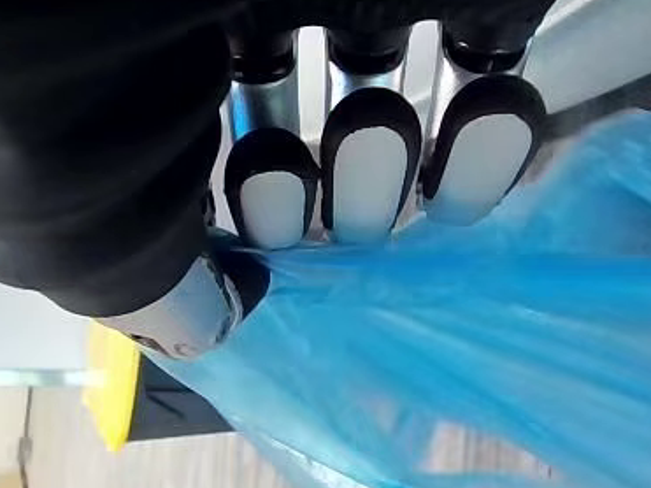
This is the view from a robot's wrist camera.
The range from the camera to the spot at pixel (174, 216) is 7.3 centimetres.
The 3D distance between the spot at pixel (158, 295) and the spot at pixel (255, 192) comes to 2.6 centimetres.
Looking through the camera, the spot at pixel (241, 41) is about 8.9 centimetres away.
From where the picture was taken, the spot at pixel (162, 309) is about 9.5 centimetres away.
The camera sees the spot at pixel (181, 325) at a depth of 10.5 centimetres.
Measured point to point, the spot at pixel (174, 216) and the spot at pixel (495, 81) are 6.3 centimetres apart.
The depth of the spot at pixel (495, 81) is 10.0 centimetres.
